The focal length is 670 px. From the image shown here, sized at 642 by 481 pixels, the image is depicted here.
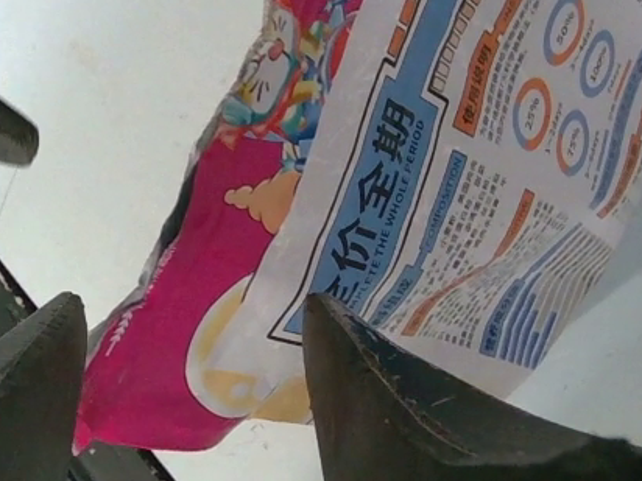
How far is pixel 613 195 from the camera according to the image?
0.994ft

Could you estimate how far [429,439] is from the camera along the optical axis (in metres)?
0.074

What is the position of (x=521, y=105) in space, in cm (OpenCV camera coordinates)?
(6.4, -4.5, 23.5)

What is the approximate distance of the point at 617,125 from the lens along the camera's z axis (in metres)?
0.291

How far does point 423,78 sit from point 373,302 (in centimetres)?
6.7

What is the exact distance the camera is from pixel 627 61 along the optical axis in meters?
0.282

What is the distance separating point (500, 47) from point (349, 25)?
0.234 ft

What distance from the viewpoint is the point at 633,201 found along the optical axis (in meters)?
0.329

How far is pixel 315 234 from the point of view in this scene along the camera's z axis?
7.06 inches

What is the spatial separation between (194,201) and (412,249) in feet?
0.277

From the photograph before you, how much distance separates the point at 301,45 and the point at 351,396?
0.277 ft

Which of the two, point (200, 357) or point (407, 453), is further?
point (200, 357)

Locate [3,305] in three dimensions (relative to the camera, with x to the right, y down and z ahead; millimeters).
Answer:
(-252, 53, 501)

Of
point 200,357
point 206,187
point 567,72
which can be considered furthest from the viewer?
point 567,72

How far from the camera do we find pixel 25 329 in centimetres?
11.2

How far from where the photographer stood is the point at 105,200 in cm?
48.4

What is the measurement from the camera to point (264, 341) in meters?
0.185

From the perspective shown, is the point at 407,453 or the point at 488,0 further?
the point at 488,0

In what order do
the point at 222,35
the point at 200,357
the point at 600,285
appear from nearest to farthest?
the point at 200,357 < the point at 600,285 < the point at 222,35

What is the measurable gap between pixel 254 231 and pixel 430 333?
122 mm

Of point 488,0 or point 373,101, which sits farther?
point 488,0

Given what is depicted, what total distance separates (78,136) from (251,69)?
15.13 inches

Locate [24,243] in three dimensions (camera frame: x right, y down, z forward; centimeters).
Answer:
(-23.3, 0.3, 49.8)
